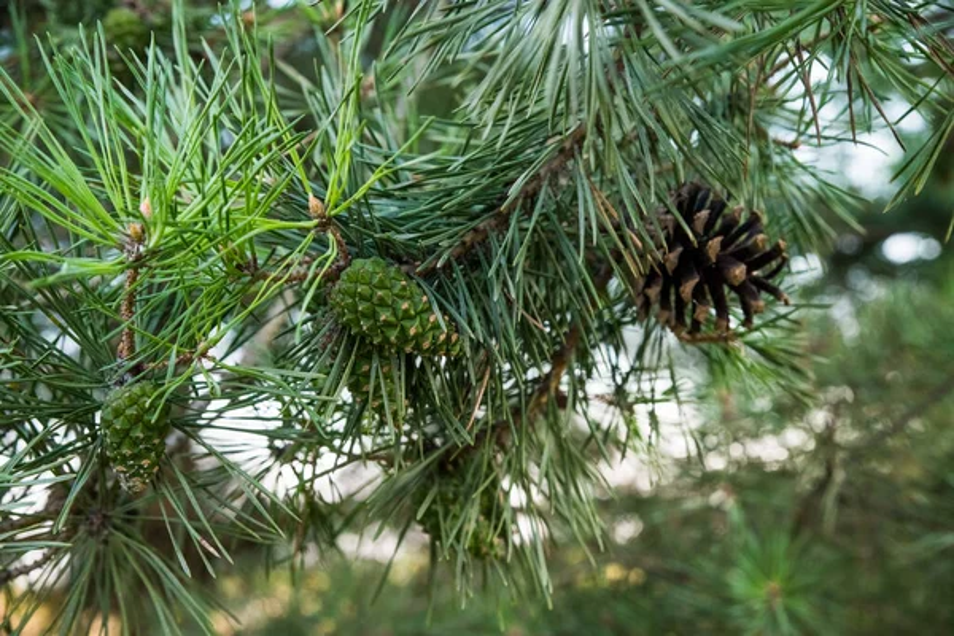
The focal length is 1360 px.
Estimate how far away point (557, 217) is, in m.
0.509
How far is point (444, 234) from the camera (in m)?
0.485
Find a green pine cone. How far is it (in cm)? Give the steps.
Position in the image: (390, 310)
Endpoints: (341, 279), (457, 352)
Span in the image = sqrt((457 - 341)^2 + (352 - 279)^2) = 137 px
Actual span: about 4.5 cm
Distance = focal length * actual span / span in the image = 1360 * 4.5 / 137 = 44.7 cm
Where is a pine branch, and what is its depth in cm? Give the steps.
Position in the image: (512, 202)
Endpoints: (418, 275), (585, 135)
Span in the image = sqrt((585 - 418)^2 + (275 - 135)^2) = 218 px
Actual span: about 7.9 cm
Distance = focal length * actual span / span in the image = 1360 * 7.9 / 218 = 49.3 cm
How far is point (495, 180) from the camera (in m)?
0.486
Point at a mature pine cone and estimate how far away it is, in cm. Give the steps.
Position in the image: (711, 263)
Endpoints: (670, 326), (741, 209)
Span in the image = sqrt((741 - 670)^2 + (326 - 209)^2) = 137 px
Actual span: about 5.2 cm
Distance = focal length * actual span / span in the image = 1360 * 5.2 / 137 = 51.6 cm
